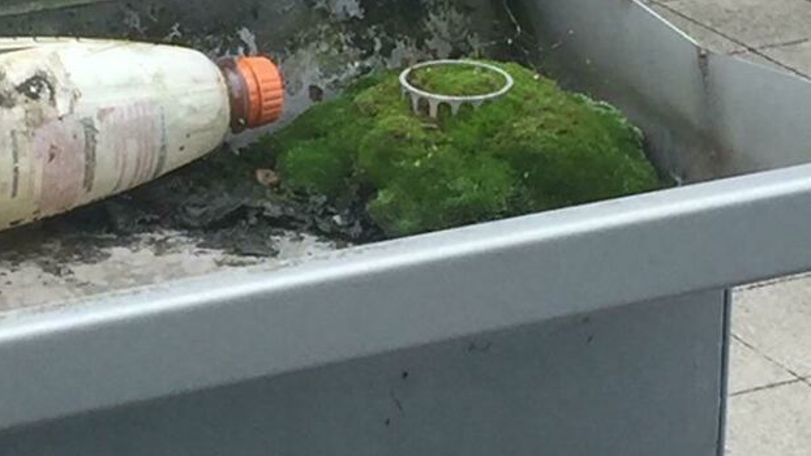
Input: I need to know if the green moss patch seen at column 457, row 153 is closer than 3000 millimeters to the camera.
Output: yep
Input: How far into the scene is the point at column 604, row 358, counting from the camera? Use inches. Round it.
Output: 44 inches
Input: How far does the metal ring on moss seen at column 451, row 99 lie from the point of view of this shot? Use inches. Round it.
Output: 48 inches
